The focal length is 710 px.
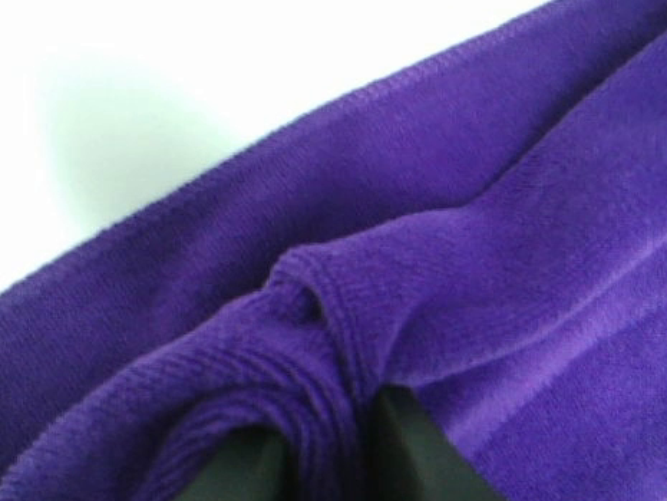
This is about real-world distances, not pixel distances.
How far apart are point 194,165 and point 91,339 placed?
50mm

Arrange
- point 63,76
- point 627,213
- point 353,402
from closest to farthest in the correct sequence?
point 353,402
point 627,213
point 63,76

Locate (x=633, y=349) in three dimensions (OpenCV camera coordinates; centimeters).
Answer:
(7.2, 2.4, 17.1)

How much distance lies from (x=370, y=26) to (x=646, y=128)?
7.5cm

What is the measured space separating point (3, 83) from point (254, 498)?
5.16 inches

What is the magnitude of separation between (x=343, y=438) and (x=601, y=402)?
0.284 feet

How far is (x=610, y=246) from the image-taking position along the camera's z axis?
0.474 feet

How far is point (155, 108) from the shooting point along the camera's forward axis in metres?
0.18

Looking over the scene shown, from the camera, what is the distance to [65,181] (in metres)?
0.17

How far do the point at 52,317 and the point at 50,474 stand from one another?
0.154ft

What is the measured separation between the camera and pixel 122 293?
0.503 ft

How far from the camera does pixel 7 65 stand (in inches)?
6.72

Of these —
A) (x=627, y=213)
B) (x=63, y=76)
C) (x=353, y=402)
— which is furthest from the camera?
(x=63, y=76)

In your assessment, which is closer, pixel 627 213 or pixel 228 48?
pixel 627 213

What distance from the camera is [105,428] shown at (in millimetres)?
112

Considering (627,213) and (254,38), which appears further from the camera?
(254,38)

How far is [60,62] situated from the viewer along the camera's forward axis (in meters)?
0.17

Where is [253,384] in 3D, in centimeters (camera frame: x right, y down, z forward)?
(-1.2, 2.1, 10.9)

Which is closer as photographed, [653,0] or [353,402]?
[353,402]

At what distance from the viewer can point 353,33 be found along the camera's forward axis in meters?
0.19

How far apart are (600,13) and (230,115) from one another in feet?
0.32

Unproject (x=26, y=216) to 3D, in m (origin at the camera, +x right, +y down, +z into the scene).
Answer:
(-0.072, -0.008, 0.167)

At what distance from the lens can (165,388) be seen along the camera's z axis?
111 millimetres
